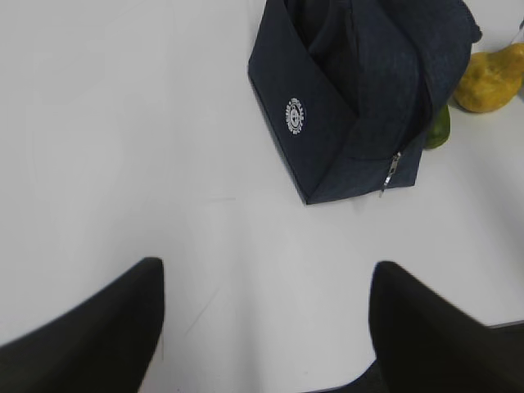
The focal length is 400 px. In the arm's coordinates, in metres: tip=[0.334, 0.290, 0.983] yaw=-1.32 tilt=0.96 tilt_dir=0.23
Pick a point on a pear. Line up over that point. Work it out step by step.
Pear: at (495, 78)
Going straight down, the gripper lands at: (260, 358)
Offset right in the picture ≈ 0.161 m
Offset up in the picture ≈ 0.180 m
Picture right, in the arm's axes = (cos(yaw), sin(yaw)) = (cos(-1.32), sin(-1.32)) = (0.248, -0.969)
Picture up, in the arm's axes = (-sin(yaw), cos(yaw)) = (0.969, 0.248)
Move = offset right · picture right + offset up · picture up = 0.161 · (0.248, -0.969) + 0.180 · (0.969, 0.248) = (0.214, -0.111) m
New position = tip + move = (0.334, 0.290) + (0.214, -0.111) = (0.548, 0.179) m
Length of the move = √(0.214² + (-0.111)²) = 0.241 m
Lined up already (within 0.02 m)? 0.241 ≥ 0.02, so no
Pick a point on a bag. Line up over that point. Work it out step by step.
Bag: at (360, 91)
Going straight down, the gripper lands at: (260, 358)
Offset right in the picture ≈ 0.044 m
Offset up in the picture ≈ 0.101 m
Picture right, in the arm's axes = (cos(yaw), sin(yaw)) = (cos(-1.32), sin(-1.32)) = (0.248, -0.969)
Picture up, in the arm's axes = (-sin(yaw), cos(yaw)) = (0.969, 0.248)
Move = offset right · picture right + offset up · picture up = 0.044 · (0.248, -0.969) + 0.101 · (0.969, 0.248) = (0.109, -0.018) m
New position = tip + move = (0.334, 0.290) + (0.109, -0.018) = (0.443, 0.272) m
Length of the move = √(0.109² + (-0.018)²) = 0.110 m
Lined up already (within 0.02 m)? 0.110 ≥ 0.02, so no
